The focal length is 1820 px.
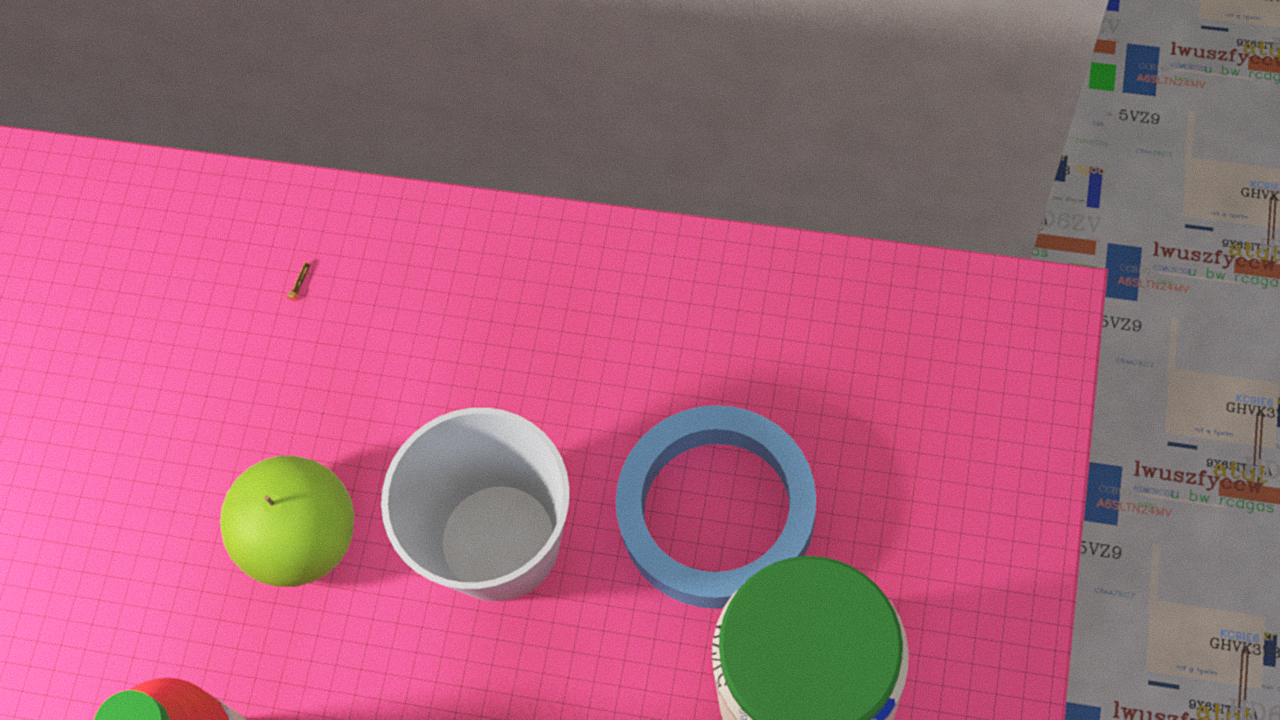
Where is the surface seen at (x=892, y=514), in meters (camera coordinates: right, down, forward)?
(0.131, 0.080, 0.941)

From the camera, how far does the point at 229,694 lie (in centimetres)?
93.2

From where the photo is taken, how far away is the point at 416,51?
1556 mm

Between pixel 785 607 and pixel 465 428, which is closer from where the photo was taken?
pixel 785 607

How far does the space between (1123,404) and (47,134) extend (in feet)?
3.547

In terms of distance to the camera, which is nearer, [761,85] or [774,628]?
[774,628]

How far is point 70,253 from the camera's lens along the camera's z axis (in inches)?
40.65

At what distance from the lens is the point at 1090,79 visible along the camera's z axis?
188.5 cm

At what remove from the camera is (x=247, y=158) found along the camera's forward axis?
104.7cm

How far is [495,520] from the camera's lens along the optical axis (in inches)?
37.45

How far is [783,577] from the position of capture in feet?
2.659

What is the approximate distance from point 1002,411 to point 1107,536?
0.802 m

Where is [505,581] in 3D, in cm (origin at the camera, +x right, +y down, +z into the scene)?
(-6.4, 10.5, 86.1)

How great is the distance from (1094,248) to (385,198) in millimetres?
987

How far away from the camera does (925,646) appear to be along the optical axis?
36.01 inches

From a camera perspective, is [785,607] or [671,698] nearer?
[785,607]

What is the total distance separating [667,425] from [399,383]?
0.504 feet
